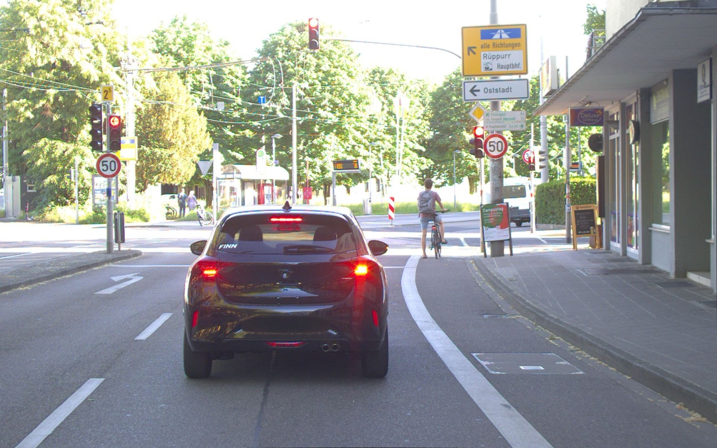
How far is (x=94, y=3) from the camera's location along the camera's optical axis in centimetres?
7047

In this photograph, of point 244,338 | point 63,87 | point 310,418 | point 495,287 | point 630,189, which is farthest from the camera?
point 63,87

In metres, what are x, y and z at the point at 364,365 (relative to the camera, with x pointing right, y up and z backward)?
(0.07, -1.16, -10.26)

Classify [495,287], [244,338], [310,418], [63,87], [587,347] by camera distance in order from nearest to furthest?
[310,418] → [244,338] → [587,347] → [495,287] → [63,87]

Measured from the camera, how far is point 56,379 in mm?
10771

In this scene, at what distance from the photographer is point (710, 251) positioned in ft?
63.8

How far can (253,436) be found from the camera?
8.34 metres

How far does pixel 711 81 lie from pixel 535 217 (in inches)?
1481

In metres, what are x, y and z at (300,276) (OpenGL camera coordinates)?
(-0.43, -0.44, -9.98)

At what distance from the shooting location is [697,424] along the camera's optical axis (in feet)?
29.2

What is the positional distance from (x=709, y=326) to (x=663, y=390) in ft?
11.0

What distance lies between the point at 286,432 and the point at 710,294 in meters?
10.1

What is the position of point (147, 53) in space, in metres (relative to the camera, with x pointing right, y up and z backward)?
(-11.82, 9.35, -72.42)

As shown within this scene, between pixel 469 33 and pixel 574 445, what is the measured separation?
2246cm

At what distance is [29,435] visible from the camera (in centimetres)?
827

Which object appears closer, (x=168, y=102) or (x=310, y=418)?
(x=310, y=418)

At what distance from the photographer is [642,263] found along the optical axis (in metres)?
24.0

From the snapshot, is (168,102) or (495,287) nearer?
(495,287)

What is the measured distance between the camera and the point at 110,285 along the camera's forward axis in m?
21.9

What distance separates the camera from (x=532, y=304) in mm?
17373

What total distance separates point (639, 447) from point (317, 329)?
2.85m

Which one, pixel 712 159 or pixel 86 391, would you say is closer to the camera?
pixel 86 391

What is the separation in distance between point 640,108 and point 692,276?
7.18m
